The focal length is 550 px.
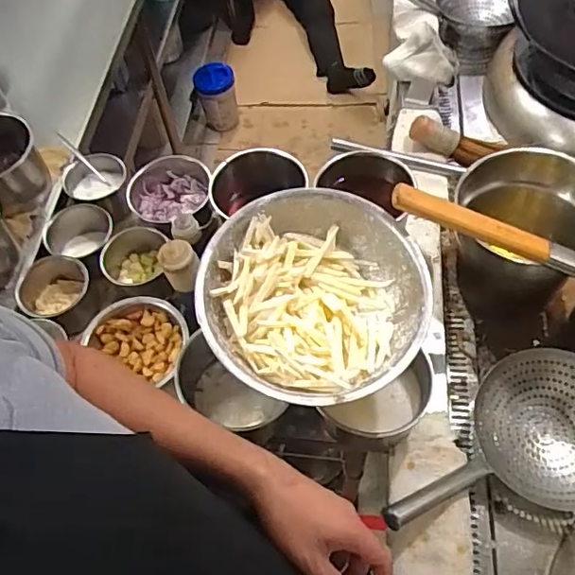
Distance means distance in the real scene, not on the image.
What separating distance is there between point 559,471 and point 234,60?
230.6cm

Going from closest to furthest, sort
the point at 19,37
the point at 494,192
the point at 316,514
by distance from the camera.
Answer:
the point at 316,514, the point at 494,192, the point at 19,37

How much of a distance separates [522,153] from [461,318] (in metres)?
0.30

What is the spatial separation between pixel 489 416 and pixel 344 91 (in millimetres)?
1831

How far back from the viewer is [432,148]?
1134 millimetres

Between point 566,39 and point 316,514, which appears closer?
point 316,514

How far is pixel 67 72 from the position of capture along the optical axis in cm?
158.6

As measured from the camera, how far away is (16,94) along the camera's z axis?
60.41 inches

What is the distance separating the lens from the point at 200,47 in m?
2.51

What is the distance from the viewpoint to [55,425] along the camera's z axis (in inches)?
11.33

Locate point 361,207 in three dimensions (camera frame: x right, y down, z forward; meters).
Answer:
(0.105, -0.113, 0.770)

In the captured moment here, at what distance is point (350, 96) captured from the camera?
2.37 m

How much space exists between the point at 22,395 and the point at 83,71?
5.085 feet

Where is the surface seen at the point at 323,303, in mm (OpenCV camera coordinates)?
(51, 22, 764)

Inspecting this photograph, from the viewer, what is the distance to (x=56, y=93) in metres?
1.58

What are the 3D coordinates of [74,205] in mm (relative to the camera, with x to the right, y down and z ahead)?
(-389, -149, 996)

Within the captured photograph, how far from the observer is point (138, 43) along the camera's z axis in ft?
5.33

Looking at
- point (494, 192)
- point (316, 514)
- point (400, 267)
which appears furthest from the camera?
point (494, 192)

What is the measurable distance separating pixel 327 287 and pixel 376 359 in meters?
0.13

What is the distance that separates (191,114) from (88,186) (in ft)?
4.20

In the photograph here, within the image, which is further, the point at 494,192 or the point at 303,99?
the point at 303,99

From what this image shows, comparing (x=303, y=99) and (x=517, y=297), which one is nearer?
(x=517, y=297)

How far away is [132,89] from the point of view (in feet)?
5.48
